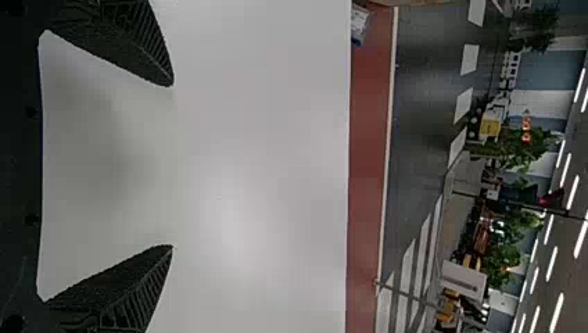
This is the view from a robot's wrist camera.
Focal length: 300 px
Input: Depth reading at the spot at [351, 221]? I need it in m. Number only.
Output: 2.67
Input: Which is closest to the camera between the spot at [362, 78] and the spot at [440, 244]?
Output: spot at [362, 78]
Input: Estimate how far from the lens the spot at [420, 121] is. I need it in m. Number only.
Output: 3.94
Input: Please identify which of the spot at [569, 46] and the spot at [416, 308] is nearest the camera.
Output: spot at [416, 308]
Input: Estimate the distance that separates the spot at [420, 121] and the spot at [416, 308]. I need it in m. Number only.
Output: 4.09
Input: How far do you reckon the spot at [362, 78] is from the spot at [440, 244]? I need it in m. Number only.
Output: 5.74
